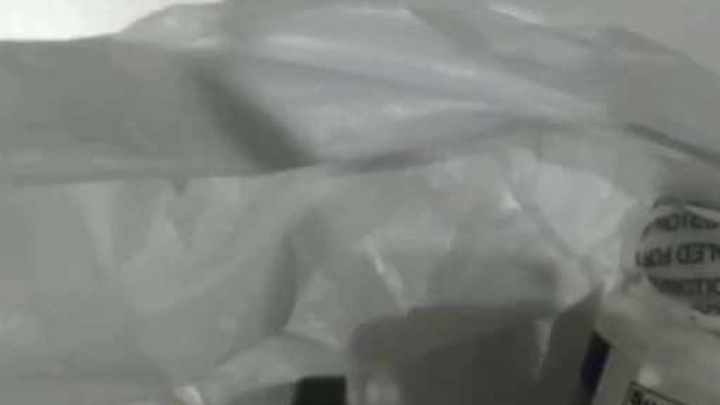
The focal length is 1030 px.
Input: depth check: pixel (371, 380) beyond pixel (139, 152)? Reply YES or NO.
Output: YES.
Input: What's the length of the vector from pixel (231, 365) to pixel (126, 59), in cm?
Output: 5.8 cm.
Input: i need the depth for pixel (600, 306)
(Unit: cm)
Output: 19.7 cm.
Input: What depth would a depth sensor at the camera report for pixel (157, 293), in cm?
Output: 18.8 cm.
